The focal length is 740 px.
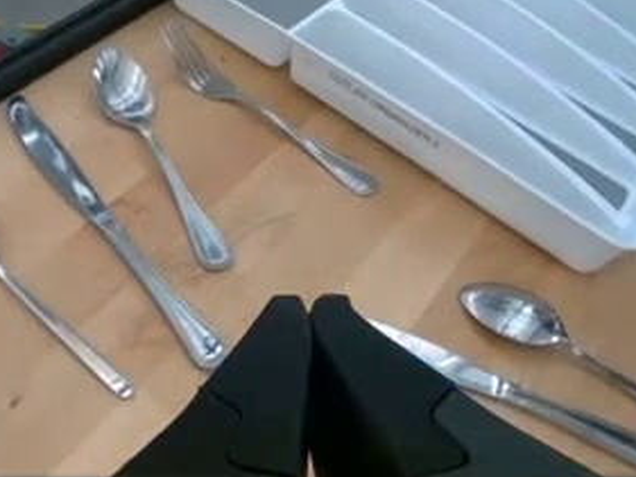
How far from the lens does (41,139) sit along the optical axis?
452 millimetres

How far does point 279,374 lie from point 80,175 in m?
0.395

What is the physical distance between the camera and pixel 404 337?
0.431 m

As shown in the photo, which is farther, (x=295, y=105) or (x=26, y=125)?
(x=295, y=105)

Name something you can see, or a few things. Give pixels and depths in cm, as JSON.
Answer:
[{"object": "fork", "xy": [342, 170], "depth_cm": 49.6}, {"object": "tray", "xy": [474, 21], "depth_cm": 60.2}]

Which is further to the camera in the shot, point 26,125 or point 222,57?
point 222,57

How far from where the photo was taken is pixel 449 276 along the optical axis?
0.467 metres

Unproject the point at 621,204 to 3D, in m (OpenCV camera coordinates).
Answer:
(0.206, -0.024, 0.529)

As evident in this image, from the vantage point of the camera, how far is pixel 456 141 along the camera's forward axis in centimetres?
47.5

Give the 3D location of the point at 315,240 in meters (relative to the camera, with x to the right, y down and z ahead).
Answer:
(-0.003, 0.001, 0.459)

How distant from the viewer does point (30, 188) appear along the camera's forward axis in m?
0.432

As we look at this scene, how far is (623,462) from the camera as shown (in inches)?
16.48

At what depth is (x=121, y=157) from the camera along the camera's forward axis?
0.462 meters

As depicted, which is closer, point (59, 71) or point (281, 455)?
point (281, 455)

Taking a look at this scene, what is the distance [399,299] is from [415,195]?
0.085 metres

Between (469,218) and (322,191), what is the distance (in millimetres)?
99

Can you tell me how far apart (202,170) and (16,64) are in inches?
5.80

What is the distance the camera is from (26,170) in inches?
17.27
